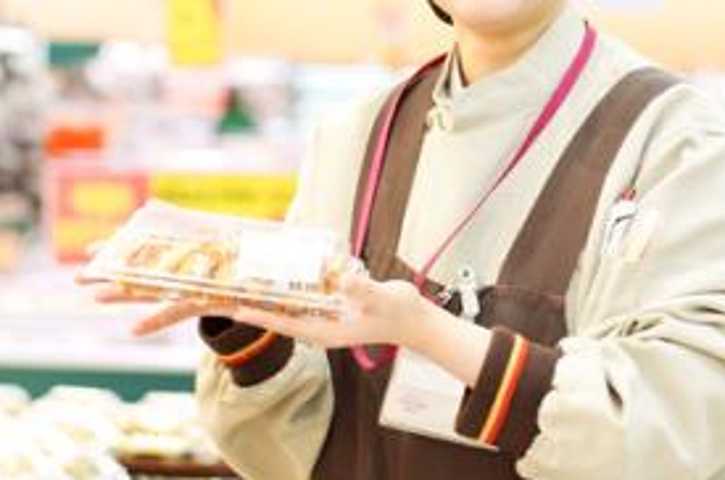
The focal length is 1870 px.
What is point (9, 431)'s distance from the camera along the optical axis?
4544 mm

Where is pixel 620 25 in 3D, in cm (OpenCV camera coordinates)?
(324, -270, 2357)

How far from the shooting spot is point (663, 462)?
191 centimetres

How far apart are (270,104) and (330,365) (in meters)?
20.1

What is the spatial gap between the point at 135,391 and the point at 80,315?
0.42 meters

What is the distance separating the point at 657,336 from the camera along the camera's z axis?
6.38ft

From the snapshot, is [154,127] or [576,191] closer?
[576,191]

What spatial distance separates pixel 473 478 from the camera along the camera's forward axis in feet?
7.03

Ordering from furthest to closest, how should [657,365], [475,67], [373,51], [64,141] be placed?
[373,51], [64,141], [475,67], [657,365]

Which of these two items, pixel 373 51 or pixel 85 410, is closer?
pixel 85 410

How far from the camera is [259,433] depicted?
226cm

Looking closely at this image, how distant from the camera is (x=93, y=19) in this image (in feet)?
76.2

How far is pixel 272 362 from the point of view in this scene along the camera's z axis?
7.05 feet

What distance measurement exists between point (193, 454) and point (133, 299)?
2913mm

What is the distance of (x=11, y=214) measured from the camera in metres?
17.6

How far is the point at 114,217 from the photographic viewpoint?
7.67m

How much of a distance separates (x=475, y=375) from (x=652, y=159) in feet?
1.22

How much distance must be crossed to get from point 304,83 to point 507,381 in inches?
970

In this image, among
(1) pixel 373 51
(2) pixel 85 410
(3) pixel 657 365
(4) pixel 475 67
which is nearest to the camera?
(3) pixel 657 365

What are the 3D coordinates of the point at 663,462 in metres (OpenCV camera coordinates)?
(0.30, 0.23, 1.91)

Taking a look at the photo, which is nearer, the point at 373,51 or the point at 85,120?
the point at 85,120

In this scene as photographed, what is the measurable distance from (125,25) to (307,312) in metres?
21.8

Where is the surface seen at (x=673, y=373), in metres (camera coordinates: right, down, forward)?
(0.32, 0.14, 1.92)
